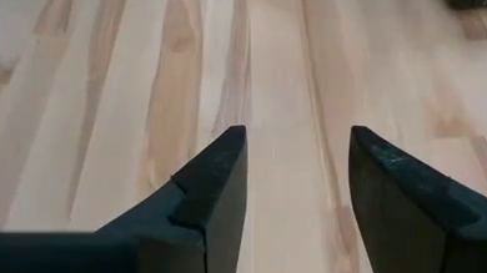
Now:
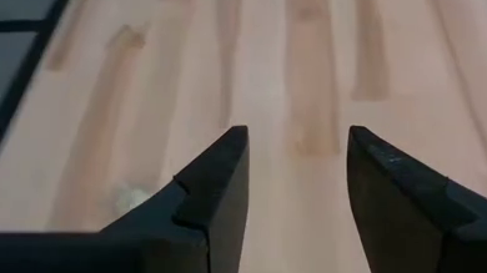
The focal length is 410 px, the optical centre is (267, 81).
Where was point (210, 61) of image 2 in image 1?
[75, 96]
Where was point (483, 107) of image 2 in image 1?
[337, 136]
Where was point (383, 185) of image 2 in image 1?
on the gripper
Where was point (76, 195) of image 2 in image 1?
out of view
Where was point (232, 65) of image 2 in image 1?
[98, 100]
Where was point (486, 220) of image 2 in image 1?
on the gripper
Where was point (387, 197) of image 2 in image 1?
on the gripper
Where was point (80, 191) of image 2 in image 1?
out of view
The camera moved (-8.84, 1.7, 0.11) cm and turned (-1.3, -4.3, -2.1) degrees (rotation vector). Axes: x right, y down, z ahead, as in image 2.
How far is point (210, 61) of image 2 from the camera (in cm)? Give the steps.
Match in image 1: (75, 96)
Lens distortion: small
With the camera's turn undone = (75, 96) rotated by (1.3, 4.3, 2.1) degrees = (111, 80)
Disparity in x = 111 − 210 = -99 px
Pixels from centre = 111 − 267 = -156 px
Depth = (focal length × move right − pixels from centre × move ahead) ÷ disparity = (410 × (-8.84) − (-156) × 0.11) ÷ (-99) = (-3624.4 − (-17.16)) ÷ (-99) = -3607.24 ÷ (-99) = 36.4 cm
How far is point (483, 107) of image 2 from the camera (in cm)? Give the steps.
Match in image 1: (337, 136)
Lens distortion: small
With the camera's turn undone = (337, 136) rotated by (1.3, 4.3, 2.1) degrees = (367, 130)
Disparity in x = 367 − 483 = -116 px
Pixels from centre = 367 − 267 = 100 px
Depth = (focal length × move right − pixels from centre × move ahead) ÷ disparity = (410 × (-8.84) − 100 × 0.11) ÷ (-116) = (-3624.4 − 11) ÷ (-116) = -3635.4 ÷ (-116) = 31.3 cm
